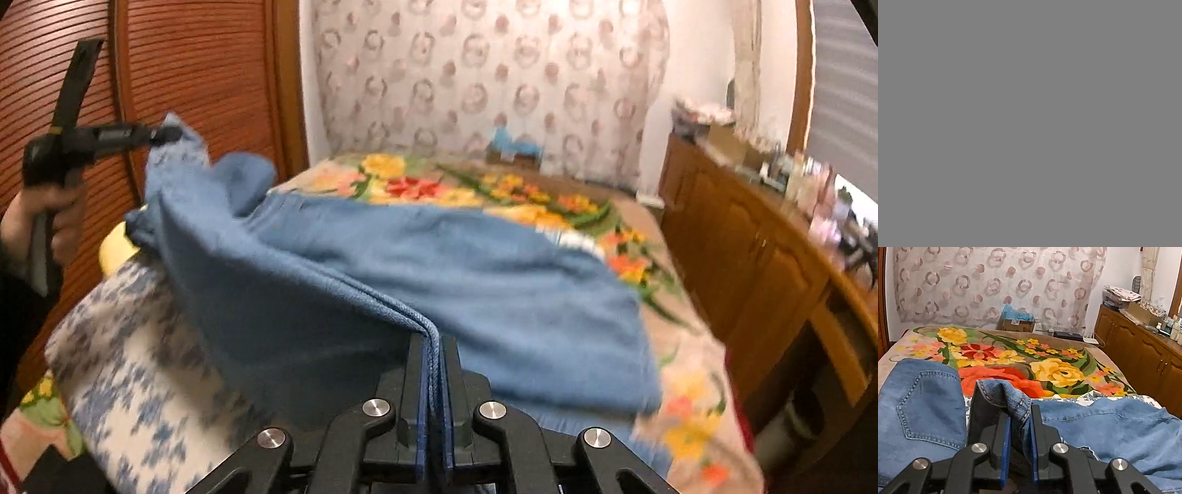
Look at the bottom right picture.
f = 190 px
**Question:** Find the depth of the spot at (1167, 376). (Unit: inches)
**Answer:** 48.5

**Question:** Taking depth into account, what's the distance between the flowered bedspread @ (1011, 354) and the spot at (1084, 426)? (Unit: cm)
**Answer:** 90.3

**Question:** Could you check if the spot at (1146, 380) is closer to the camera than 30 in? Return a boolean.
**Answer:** False

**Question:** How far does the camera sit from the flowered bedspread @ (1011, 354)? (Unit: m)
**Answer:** 1.152

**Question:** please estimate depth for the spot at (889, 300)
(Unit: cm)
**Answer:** 154.7

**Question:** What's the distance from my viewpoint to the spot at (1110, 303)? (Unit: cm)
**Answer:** 198.2

